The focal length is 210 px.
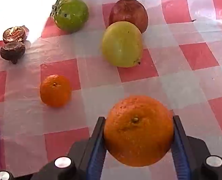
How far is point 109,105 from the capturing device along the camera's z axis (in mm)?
263

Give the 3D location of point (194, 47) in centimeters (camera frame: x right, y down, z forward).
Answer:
(13.7, -6.9, 32.2)

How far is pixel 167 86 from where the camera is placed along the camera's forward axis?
28.1cm

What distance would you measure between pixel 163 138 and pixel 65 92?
16.7cm

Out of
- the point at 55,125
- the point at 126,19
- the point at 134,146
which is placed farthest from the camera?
the point at 126,19

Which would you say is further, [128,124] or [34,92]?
[34,92]

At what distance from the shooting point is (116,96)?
27.0cm

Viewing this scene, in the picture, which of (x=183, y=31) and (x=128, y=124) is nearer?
(x=128, y=124)

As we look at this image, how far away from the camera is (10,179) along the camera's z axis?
7.2 centimetres

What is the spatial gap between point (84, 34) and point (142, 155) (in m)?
0.265

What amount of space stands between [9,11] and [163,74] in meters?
0.274

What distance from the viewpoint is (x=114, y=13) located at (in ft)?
0.969

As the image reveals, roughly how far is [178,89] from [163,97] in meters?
0.026

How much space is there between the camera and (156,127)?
0.100 meters

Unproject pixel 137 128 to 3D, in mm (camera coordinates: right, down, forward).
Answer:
(12, 19, 100)

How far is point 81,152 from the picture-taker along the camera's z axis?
9.2 centimetres

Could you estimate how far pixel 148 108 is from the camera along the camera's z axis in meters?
0.105

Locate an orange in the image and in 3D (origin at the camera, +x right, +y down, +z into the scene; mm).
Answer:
[138, 131], at (13, 20, 100)
